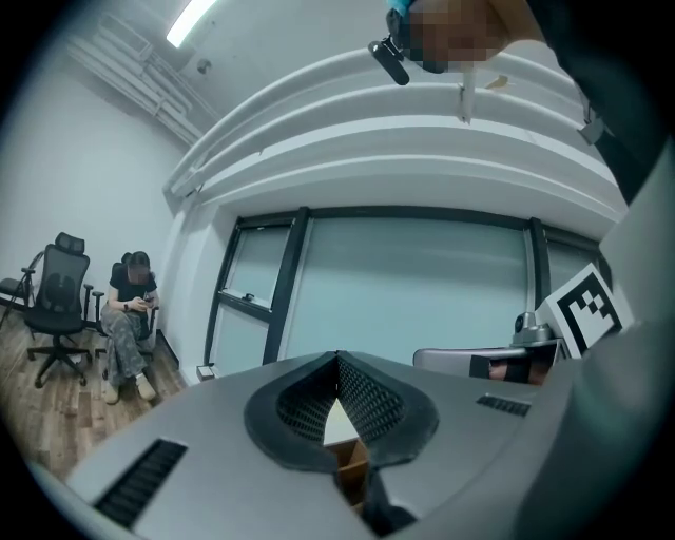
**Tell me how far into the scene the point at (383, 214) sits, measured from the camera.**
1.026m

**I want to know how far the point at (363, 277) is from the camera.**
1.014m

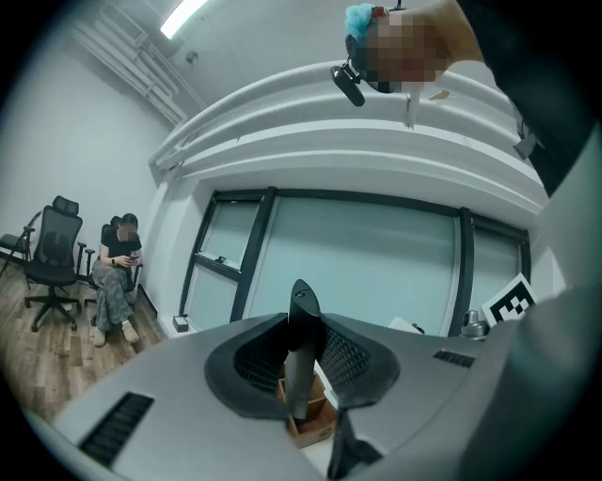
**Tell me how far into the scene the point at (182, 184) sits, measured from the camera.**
1.590m

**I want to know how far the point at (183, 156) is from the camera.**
1.230m

